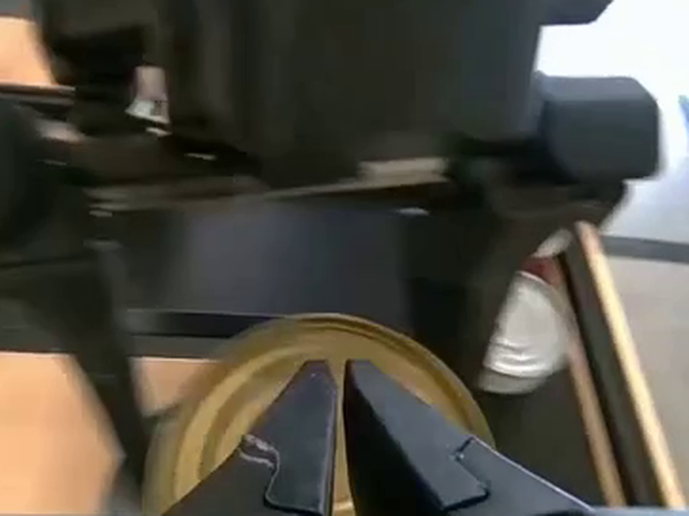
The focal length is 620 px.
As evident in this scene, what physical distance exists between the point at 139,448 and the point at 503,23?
4.95 inches

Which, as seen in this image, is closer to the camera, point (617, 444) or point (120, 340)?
point (120, 340)

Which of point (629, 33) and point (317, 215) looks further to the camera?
point (629, 33)

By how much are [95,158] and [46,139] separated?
0.57 inches

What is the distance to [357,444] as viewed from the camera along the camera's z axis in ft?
0.295

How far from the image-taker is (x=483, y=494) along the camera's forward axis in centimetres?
6.2

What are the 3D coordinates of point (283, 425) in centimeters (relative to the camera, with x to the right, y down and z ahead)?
(-0.8, 2.1, 7.6)

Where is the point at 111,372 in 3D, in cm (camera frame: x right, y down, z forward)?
(-5.5, 2.7, 14.1)

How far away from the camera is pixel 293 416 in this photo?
79mm

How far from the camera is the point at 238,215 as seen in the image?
0.484 metres

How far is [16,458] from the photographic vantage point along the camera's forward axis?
0.713 feet

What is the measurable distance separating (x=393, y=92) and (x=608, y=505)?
0.391m

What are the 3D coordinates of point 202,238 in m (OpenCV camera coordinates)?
(-0.109, -0.015, 0.466)

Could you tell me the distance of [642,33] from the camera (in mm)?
2430

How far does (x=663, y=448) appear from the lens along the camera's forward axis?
1.401 feet

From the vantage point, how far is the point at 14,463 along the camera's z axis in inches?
8.51

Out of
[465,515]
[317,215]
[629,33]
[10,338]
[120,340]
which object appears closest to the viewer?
[465,515]

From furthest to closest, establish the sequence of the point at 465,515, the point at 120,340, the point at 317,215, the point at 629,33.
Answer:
the point at 629,33 → the point at 317,215 → the point at 120,340 → the point at 465,515

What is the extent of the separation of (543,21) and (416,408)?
62mm

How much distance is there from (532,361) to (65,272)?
0.361 meters

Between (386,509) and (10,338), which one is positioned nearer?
(386,509)

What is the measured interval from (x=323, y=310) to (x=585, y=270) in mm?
207

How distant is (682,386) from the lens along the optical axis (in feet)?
4.901
